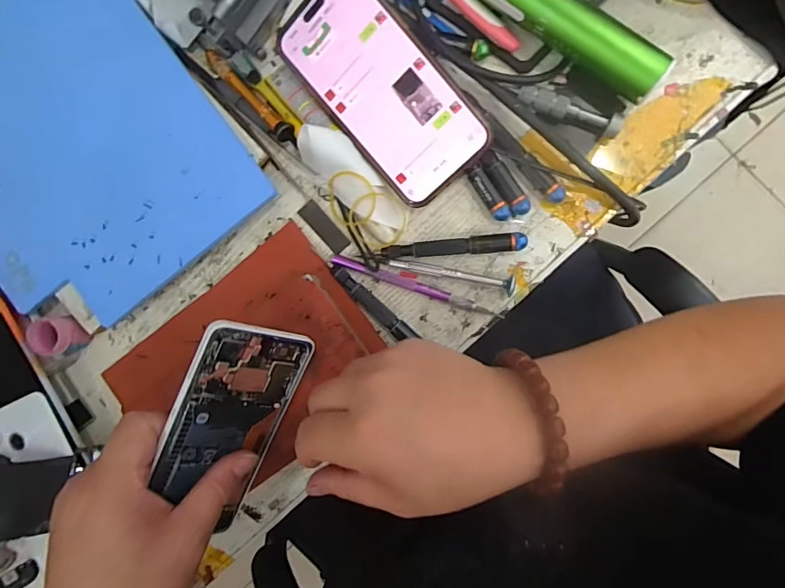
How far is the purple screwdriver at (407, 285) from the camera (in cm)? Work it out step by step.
Opposite edges: (333, 256), (500, 315)
True size across the line of sight ≈ 13.2 cm
Size in the image = √((500 - 333)² + (315 - 256)²) = 177 px
Focal length ≈ 470 px
Depth = focal length · true size / size in the image = 470 · 13.2 / 177 = 35.1 cm
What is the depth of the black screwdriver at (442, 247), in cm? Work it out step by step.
Opposite edges: (375, 253), (527, 240)
True size across the line of sight ≈ 11.4 cm
Size in the image = √((527 - 375)² + (253 - 240)²) = 153 px
Depth = focal length · true size / size in the image = 470 · 11.4 / 153 = 35.0 cm
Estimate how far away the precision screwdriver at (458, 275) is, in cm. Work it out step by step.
Opposite edges: (385, 263), (515, 284)
True size across the line of sight ≈ 9.8 cm
Size in the image = √((515 - 385)² + (284 - 263)²) = 132 px
Depth = focal length · true size / size in the image = 470 · 9.8 / 132 = 34.9 cm
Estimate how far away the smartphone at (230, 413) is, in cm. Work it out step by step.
Opposite edges: (306, 336), (214, 532)
True size across the line of sight ≈ 14.3 cm
Size in the image = √((306 - 214)² + (532 - 336)²) = 217 px
Depth = focal length · true size / size in the image = 470 · 14.3 / 217 = 31.0 cm
